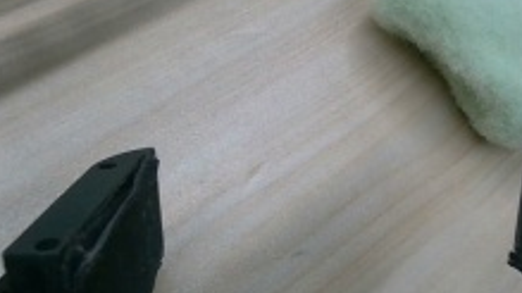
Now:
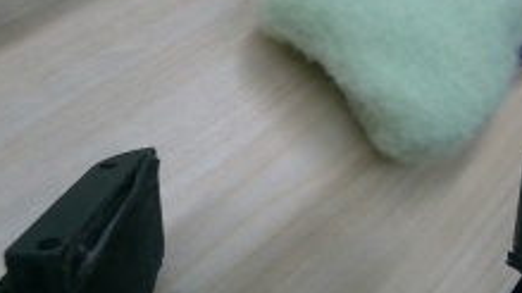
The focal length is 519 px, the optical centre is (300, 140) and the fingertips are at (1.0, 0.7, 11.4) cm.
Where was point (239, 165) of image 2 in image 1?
[354, 143]
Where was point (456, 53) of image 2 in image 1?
out of view
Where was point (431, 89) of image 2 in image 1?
out of view
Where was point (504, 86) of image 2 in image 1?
out of view
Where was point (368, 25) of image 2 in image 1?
[481, 18]
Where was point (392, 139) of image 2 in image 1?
[500, 124]
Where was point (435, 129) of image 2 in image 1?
out of view
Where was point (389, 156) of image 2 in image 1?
[493, 140]
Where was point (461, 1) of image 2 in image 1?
out of view
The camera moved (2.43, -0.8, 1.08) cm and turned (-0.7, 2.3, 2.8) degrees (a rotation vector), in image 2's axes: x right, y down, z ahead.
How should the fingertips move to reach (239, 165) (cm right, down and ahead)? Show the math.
Match in image 1: (354, 143)
Lens distortion: small
With the camera's turn undone = (354, 143) rotated by (0.7, -2.3, -2.8) degrees = (333, 135)
Parallax in x = 333 - 239 = 94 px
Pixels from centre = 333 - 300 = 33 px
Depth = (focal length · move right - pixels from centre · move ahead) / parallax = (519 · 2.43 - 33 · 1.08) / 94 = (1261.17 - 35.64) / 94 = 1225.53 / 94 = 13.0 cm
Right of the camera = (x - centre x) · depth / focal length = (239 - 300) · 13.0 / 519 = -1.5 cm
Down from the camera = (y - centre y) · depth / focal length = (165 - 140) · 13.0 / 519 = 0.6 cm
Offset = (right, down, depth) - fingertips = (-1.5, 0.6, 13.0) - (1.0, 0.7, 11.4) = (-2.5, -0.1, 1.6) cm
Would the fingertips close on that exact spot? no
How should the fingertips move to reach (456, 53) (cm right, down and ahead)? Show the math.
Match in image 1: out of view, so can't triangulate
Depth ≈ 13.3 cm
Right of the camera = (x - centre x) · depth / focal length = (456 - 300) · 13.3 / 519 = 4.0 cm
Down from the camera = (y - centre y) · depth / focal length = (53 - 140) · 13.3 / 519 = -2.2 cm
Offset = (right, down, depth) - fingertips = (4.0, -2.2, 13.3) - (1.0, 0.7, 11.4) = (3.0, -2.9, 1.9) cm
Would the fingertips close on that exact spot? no
